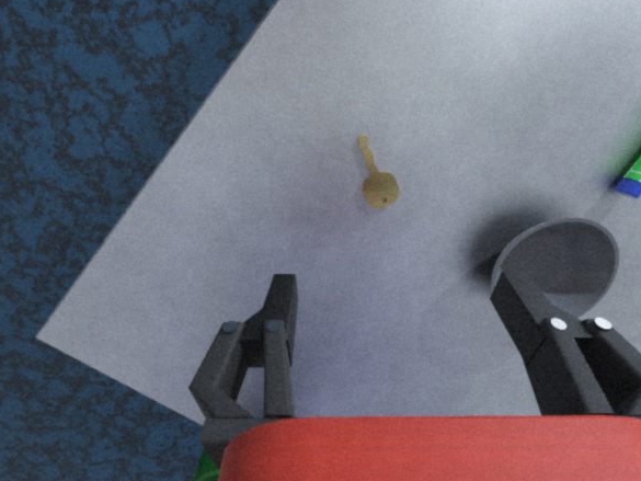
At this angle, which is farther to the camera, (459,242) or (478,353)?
(478,353)

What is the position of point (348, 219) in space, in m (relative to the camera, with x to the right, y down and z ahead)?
(0.023, -0.017, 0.245)

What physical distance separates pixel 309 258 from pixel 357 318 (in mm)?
75

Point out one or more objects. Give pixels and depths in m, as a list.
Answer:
- bowl (564, 262): 0.258 m
- key (377, 181): 0.230 m

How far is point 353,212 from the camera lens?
0.794ft

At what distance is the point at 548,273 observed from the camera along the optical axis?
0.860 feet

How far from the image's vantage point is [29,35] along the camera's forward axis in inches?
27.75

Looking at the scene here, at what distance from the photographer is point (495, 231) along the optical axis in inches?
9.87

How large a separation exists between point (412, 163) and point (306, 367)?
0.697 ft

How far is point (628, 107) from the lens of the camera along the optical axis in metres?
0.215

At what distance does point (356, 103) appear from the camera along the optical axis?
0.695 ft

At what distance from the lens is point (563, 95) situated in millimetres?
211

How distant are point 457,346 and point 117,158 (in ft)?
2.940

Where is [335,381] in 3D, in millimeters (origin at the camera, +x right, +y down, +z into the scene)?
(16, 141, 310)

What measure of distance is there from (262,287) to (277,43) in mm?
183

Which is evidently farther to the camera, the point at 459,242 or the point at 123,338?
the point at 123,338

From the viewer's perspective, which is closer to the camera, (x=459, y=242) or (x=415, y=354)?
(x=459, y=242)

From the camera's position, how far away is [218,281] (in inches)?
10.39
